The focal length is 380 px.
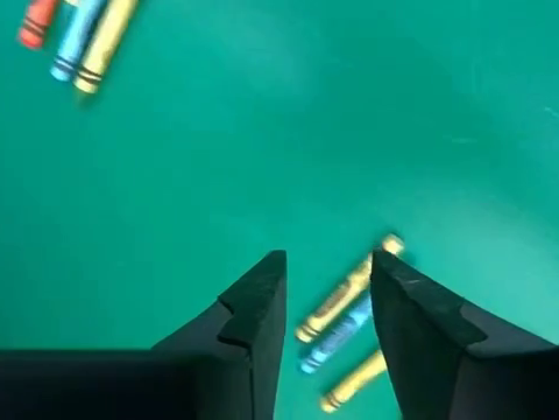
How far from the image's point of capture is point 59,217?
0.774 feet

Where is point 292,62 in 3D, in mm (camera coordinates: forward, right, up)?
(168, 6, 66)

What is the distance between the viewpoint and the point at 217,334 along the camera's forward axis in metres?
0.063

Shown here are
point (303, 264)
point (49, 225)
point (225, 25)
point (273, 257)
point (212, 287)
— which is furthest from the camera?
point (49, 225)

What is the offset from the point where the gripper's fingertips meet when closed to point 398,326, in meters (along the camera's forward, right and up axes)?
(-0.025, 0.010, -0.008)

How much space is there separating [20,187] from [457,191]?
0.247m

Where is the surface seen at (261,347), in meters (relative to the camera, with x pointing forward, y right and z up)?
(0.065, -0.003, -0.023)

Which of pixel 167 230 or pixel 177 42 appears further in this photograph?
pixel 167 230

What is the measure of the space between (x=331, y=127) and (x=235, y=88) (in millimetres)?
49

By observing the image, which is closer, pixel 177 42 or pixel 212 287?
pixel 177 42

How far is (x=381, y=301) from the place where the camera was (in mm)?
95

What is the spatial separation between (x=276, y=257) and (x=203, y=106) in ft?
0.370

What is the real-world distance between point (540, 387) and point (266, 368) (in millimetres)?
45

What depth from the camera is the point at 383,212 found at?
178 mm

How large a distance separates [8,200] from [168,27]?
154 mm

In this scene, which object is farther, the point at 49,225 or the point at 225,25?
the point at 49,225

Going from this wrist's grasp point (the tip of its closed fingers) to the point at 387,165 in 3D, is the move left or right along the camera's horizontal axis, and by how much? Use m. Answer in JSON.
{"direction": "right", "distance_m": 0.033}

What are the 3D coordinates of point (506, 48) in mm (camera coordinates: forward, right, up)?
(144, 90, 64)

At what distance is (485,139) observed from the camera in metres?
0.156

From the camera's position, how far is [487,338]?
0.060m

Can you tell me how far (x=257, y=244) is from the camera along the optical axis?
20.3cm

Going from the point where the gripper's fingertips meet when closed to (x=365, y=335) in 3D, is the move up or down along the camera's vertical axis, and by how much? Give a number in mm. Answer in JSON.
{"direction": "down", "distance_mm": 50}

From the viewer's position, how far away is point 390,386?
0.208m

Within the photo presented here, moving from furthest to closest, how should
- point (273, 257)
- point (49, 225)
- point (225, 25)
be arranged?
point (49, 225) > point (225, 25) > point (273, 257)

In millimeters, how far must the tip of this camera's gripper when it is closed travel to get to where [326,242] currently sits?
83

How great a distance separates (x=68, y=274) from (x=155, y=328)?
0.218 ft

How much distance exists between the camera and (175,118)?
0.193 m
